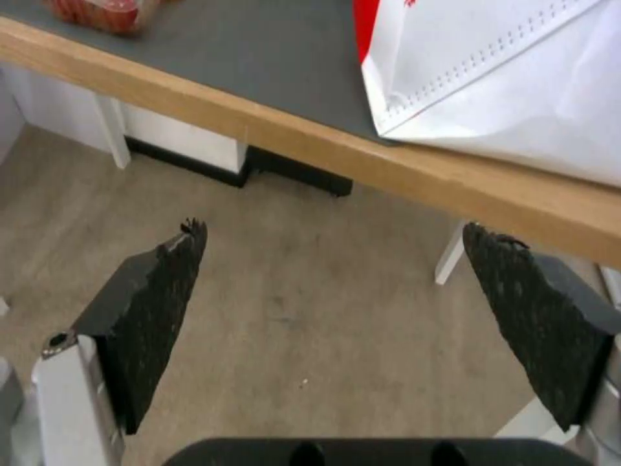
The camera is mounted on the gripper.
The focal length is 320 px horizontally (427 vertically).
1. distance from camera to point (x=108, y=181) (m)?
Close to 1.210 m.
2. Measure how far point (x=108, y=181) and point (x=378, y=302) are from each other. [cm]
It comes to 107.8 cm.
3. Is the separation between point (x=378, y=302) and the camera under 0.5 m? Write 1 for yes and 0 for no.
0
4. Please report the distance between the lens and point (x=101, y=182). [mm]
Maybe 1203 mm.
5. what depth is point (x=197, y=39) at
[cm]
I'd estimate 27.6 cm.
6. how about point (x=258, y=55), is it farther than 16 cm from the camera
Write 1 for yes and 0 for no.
1
